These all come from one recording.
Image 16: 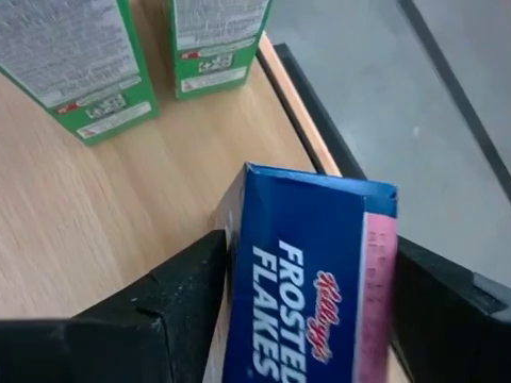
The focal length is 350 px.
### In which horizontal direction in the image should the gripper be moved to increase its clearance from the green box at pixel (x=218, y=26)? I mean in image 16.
right

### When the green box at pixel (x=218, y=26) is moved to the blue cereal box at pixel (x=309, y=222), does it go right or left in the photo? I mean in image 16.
right

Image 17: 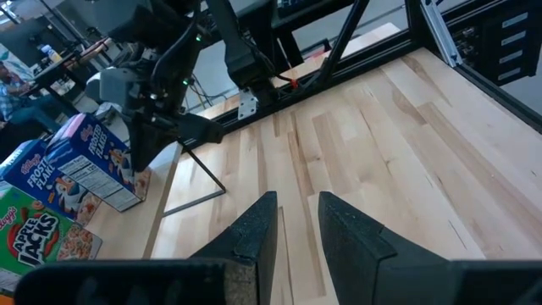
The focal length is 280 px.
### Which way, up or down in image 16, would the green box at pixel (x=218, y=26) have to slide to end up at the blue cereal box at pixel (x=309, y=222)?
down

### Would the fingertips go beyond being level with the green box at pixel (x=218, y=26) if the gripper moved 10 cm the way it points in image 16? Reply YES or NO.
YES

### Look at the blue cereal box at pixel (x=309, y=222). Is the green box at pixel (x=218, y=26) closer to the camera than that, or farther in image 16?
farther

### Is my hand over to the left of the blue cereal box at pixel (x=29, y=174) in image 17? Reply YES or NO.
NO

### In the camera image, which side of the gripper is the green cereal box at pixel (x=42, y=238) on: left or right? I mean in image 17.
left

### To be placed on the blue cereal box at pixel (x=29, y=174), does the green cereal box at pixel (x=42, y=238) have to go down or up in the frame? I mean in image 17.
up

